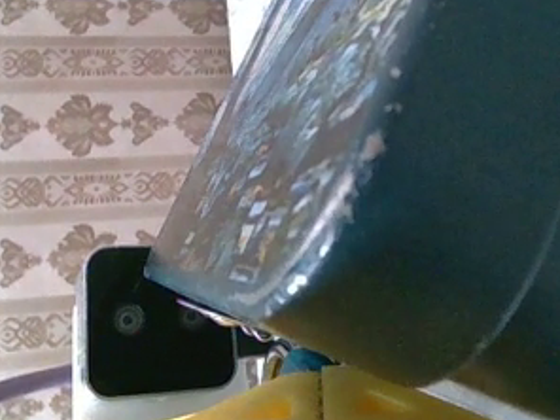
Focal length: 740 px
[request] Under 200 cm from the camera, the surface at [150, 25]? Return a boolean.
[reply] true
[request] What margin of depth does the surface at [178, 371] have over the surface at [468, 55], in cm?
[reply] about 15.9 cm
[request] Need the closer of the surface at [114, 275] and the surface at [532, 63] to the camera.
[reply] the surface at [532, 63]
[request] For this image, is the camera closer to the surface at [267, 269] or not, when compared with the surface at [76, 108]? Return a boolean.
[reply] true
[request] Kindly provide the distance between the surface at [150, 25] and the surface at [532, 63]. (in cm)
[reply] about 82.9 cm
[request] The surface at [178, 371] is how far from the surface at [267, 269], in cm?
[reply] about 15.7 cm
